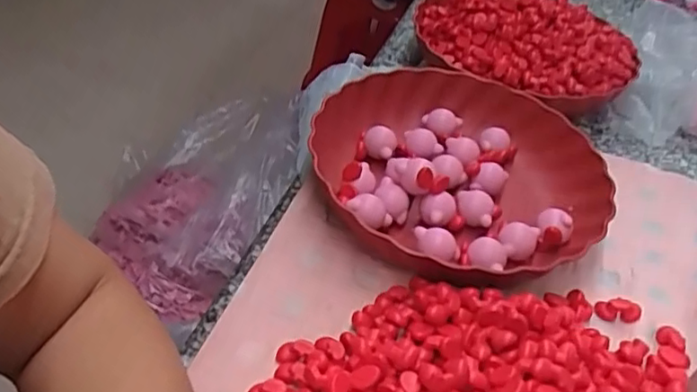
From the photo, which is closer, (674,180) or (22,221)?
(22,221)

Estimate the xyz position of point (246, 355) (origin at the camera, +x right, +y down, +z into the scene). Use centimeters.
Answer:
(-6.7, 10.5, 40.8)

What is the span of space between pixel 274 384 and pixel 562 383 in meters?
0.167

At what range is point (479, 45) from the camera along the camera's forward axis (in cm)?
63.8

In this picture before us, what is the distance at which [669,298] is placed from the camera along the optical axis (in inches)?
18.74

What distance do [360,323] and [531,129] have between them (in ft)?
0.924

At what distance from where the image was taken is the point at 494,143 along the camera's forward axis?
1.884ft

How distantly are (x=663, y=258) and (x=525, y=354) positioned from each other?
219mm

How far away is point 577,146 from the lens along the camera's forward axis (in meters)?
0.549

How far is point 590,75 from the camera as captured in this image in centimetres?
60.6

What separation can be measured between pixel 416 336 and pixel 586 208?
202 mm

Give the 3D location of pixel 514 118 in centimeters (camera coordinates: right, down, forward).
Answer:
(16.0, -7.5, 60.1)

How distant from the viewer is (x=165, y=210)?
1.246 meters

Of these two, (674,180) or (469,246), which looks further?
(674,180)

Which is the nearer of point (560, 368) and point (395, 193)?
point (560, 368)

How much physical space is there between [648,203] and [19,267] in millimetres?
507

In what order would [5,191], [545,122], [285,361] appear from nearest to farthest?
[5,191] → [285,361] → [545,122]

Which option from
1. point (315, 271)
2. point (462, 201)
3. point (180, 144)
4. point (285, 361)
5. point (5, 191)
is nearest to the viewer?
point (5, 191)

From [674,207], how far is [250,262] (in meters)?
0.385

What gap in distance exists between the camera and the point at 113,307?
13.85 inches

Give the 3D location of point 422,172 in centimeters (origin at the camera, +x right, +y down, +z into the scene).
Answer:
(5.7, -1.8, 47.6)

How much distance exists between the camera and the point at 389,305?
42.9cm

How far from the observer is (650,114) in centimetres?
62.4
